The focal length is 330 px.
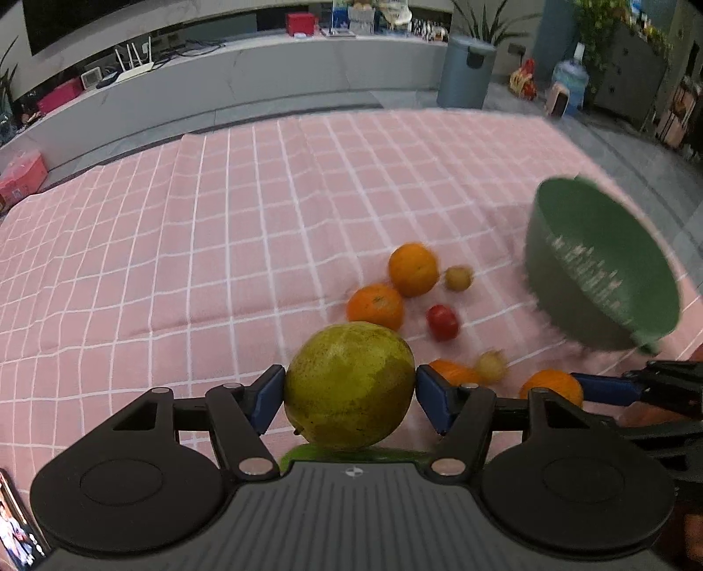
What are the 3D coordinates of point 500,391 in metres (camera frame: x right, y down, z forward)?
(0.118, 0.080, 0.236)

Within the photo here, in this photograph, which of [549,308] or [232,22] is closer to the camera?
[549,308]

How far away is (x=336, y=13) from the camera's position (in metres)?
1.27

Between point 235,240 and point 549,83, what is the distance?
9.177 ft

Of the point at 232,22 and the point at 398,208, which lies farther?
the point at 232,22

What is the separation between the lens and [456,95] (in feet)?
4.47

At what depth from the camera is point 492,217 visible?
353 millimetres

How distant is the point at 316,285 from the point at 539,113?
214.3cm

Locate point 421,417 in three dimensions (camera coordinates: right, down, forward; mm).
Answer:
(49, 92, 224)

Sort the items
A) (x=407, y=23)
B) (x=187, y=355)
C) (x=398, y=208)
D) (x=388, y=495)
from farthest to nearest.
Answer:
(x=407, y=23) → (x=398, y=208) → (x=187, y=355) → (x=388, y=495)

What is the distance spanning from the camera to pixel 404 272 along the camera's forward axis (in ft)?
0.86

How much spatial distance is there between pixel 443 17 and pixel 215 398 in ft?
7.34

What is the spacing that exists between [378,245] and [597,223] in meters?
0.27

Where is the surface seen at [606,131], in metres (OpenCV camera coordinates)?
(1.949, -1.238, 1.734)

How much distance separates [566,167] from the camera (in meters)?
0.46

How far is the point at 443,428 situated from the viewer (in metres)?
0.10

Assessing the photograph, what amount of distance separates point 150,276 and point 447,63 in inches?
63.74

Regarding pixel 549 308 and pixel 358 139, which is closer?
pixel 549 308

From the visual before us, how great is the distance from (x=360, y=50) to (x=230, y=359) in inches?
64.86

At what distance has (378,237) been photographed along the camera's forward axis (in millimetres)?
322

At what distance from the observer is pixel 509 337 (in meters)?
0.26

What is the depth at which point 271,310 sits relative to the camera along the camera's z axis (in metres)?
0.27

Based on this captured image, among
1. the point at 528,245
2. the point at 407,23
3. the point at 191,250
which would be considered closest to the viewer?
the point at 528,245
